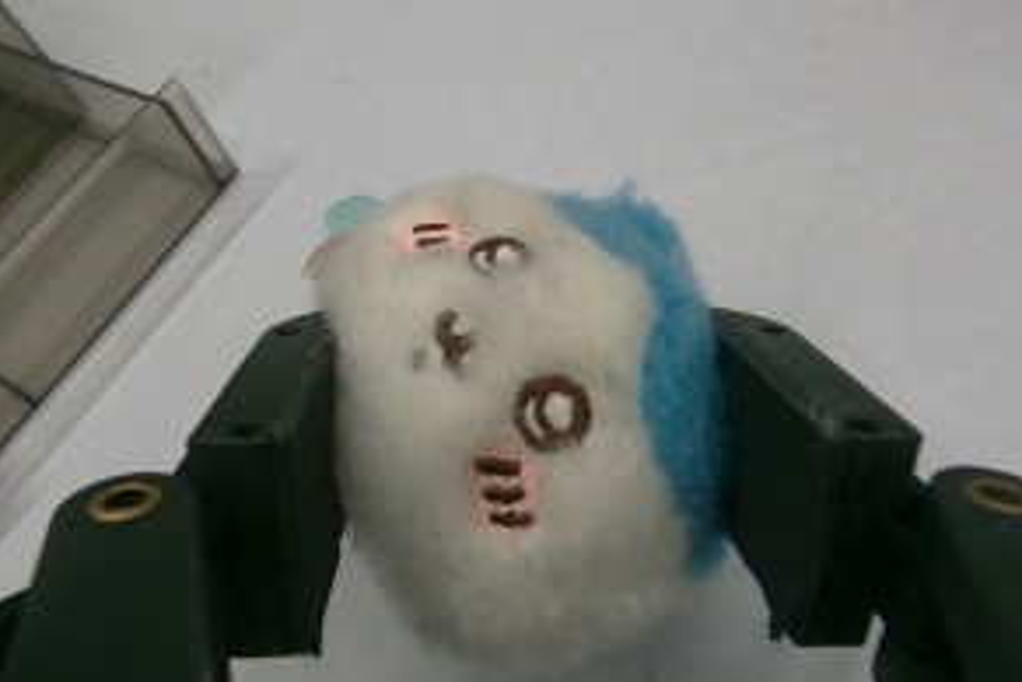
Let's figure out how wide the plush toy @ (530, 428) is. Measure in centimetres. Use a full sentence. The width of the plush toy @ (530, 428) is 4.8 centimetres.
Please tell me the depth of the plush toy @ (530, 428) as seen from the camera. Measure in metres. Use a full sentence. Measured from the camera, the plush toy @ (530, 428) is 0.089 metres away.
